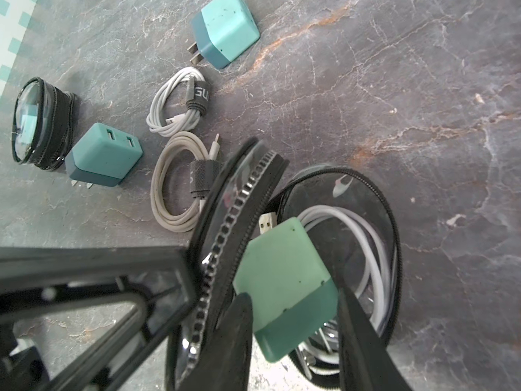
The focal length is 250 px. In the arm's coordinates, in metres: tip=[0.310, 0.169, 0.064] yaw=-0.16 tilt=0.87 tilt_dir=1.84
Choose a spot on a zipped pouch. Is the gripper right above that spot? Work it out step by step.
Zipped pouch: pixel (42, 123)
Going straight down, the gripper lands at: (297, 310)
Error right in the picture ≈ -0.323 m
Error up in the picture ≈ 0.148 m
Picture right, in the arm's axes = (cos(yaw), sin(yaw)) = (cos(-0.16), sin(-0.16)) = (0.987, -0.159)
Picture up, in the arm's axes = (-sin(yaw), cos(yaw)) = (0.159, 0.987)
Move = error right × picture right + error up × picture up = -0.323 × (0.987, -0.159) + 0.148 × (0.159, 0.987) = (-0.295, 0.197) m
New position = tip + move = (0.310, 0.169) + (-0.295, 0.197) = (0.015, 0.366) m
Distance to move = √((-0.295)² + 0.197²) = 0.355 m
Lined up (within 0.02 m)? 0.355 ≥ 0.02, so no
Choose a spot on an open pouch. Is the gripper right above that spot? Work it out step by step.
Open pouch: pixel (327, 195)
Going straight down, the gripper lands at: (297, 310)
Error right in the picture ≈ -0.002 m
Error up in the picture ≈ 0.052 m
Picture right, in the arm's axes = (cos(yaw), sin(yaw)) = (cos(-0.16), sin(-0.16)) = (0.987, -0.159)
Picture up, in the arm's axes = (-sin(yaw), cos(yaw)) = (0.159, 0.987)
Move = error right × picture right + error up × picture up = -0.002 × (0.987, -0.159) + 0.052 × (0.159, 0.987) = (0.006, 0.052) m
New position = tip + move = (0.310, 0.169) + (0.006, 0.052) = (0.316, 0.221) m
Distance to move = √(0.006² + 0.052²) = 0.052 m
Lined up (within 0.02 m)? 0.052 ≥ 0.02, so no
